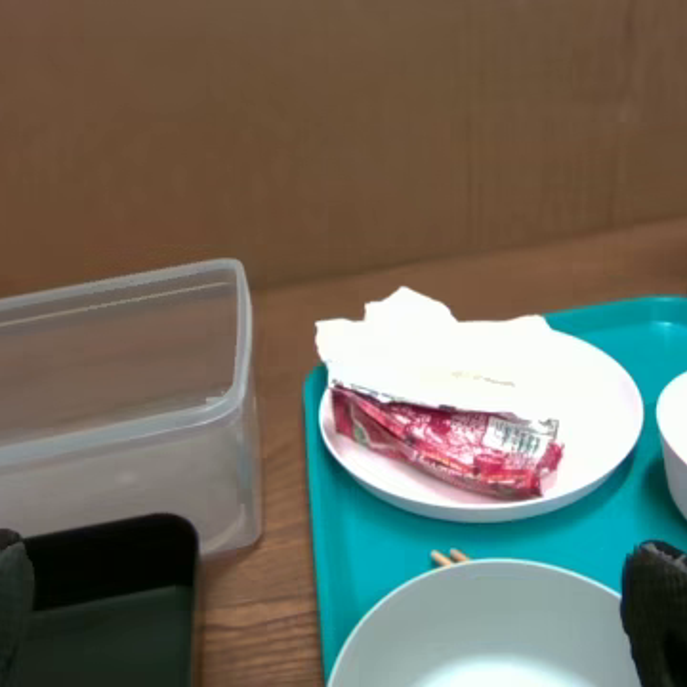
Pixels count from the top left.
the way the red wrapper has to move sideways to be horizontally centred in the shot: left.
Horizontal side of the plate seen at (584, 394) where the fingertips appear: left
